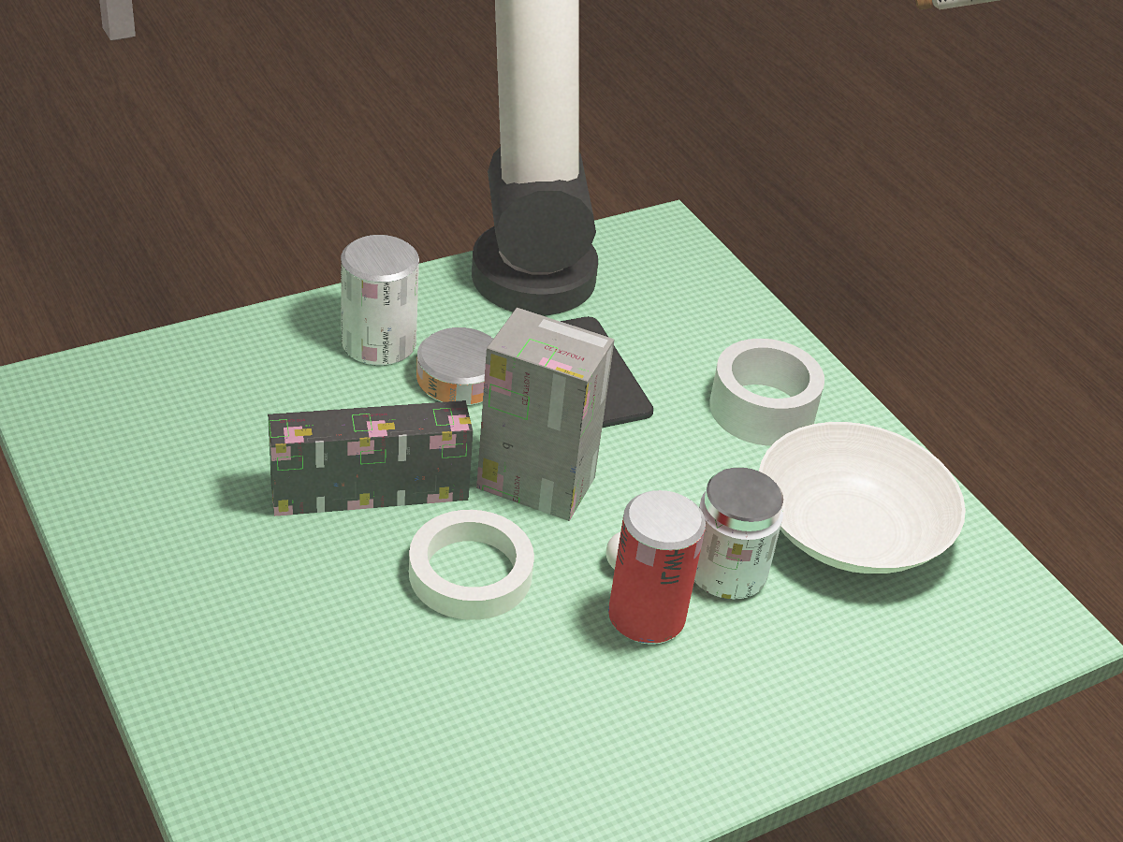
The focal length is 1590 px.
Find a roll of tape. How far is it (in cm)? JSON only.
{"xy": [771, 371], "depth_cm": 158.0}
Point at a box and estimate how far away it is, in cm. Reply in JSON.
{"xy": [543, 413], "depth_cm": 135.8}
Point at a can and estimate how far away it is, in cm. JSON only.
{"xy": [656, 566], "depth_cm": 126.1}
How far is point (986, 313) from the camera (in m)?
2.87
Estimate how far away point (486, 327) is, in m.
1.62
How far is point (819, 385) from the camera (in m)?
1.52
